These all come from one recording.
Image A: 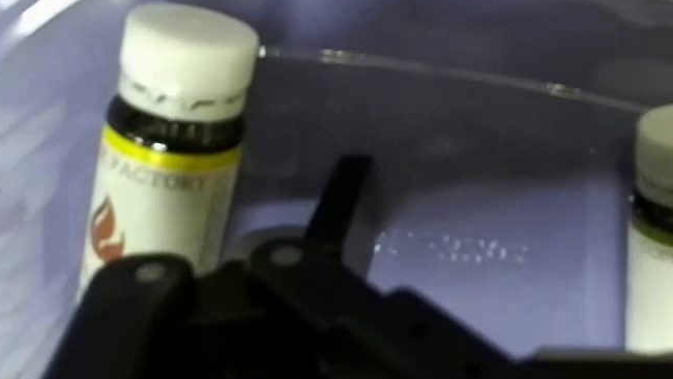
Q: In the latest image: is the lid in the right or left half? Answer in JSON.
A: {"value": "left"}
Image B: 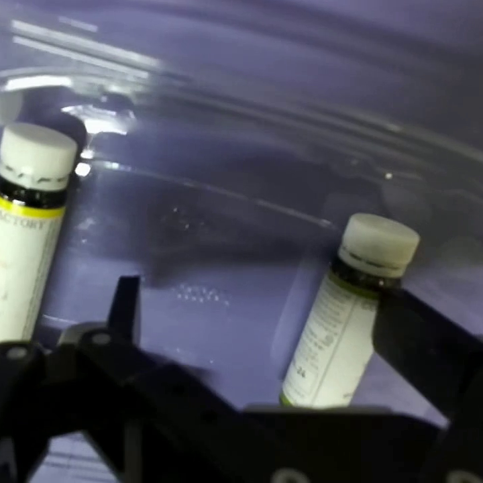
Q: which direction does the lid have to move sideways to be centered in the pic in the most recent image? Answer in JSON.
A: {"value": "right"}
